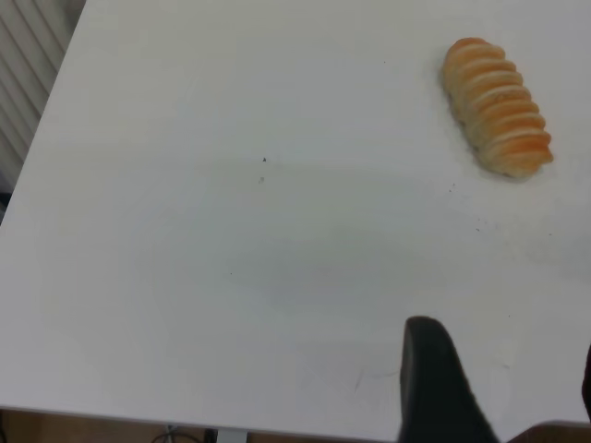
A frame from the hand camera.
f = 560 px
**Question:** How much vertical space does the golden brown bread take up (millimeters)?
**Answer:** 38

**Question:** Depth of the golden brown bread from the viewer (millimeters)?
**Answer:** 485

